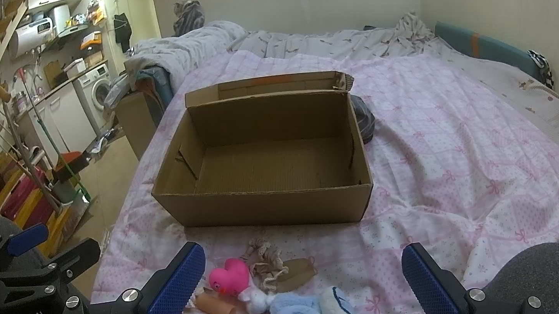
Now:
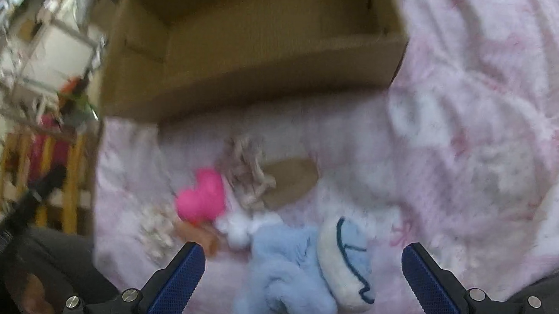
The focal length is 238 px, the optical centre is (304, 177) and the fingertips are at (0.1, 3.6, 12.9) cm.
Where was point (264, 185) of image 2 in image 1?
[280, 272]
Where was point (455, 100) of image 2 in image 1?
[403, 221]
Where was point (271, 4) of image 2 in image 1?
[285, 158]
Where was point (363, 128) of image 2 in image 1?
[344, 243]
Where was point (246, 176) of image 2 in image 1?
[265, 267]
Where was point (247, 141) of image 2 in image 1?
[269, 244]
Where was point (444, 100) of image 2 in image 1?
[396, 223]
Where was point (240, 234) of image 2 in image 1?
[261, 301]
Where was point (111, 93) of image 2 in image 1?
[163, 184]
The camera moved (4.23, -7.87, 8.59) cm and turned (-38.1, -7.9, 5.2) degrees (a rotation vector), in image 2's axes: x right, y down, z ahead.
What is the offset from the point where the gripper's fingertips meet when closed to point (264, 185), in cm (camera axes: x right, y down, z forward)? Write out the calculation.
In image 1: (280, 272)
Lens distortion: too large to triangulate
Estimated depth ~ 17.8 cm
Right of the camera = (x - centre x) * depth / focal length = (264 - 304) * 17.8 / 238 = -3.0 cm
Down from the camera = (y - centre y) * depth / focal length = (185 - 177) * 17.8 / 238 = 0.6 cm
Offset = (right, down, depth) - fingertips = (-3.0, 0.6, 17.8) - (0.1, 3.6, 12.9) = (-3.1, -3.0, 4.9) cm
Between the fingers? no
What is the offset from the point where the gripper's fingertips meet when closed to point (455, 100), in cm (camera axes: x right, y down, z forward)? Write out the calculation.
In image 1: (403, 221)
Lens distortion: too large to triangulate
Estimated depth ~ 16.1 cm
Right of the camera ~ 12.5 cm
Down from the camera ~ -6.5 cm
Offset = (right, down, depth) - fingertips = (12.5, -6.5, 16.1) - (0.1, 3.6, 12.9) = (12.4, -10.1, 3.2) cm
Between the fingers? no
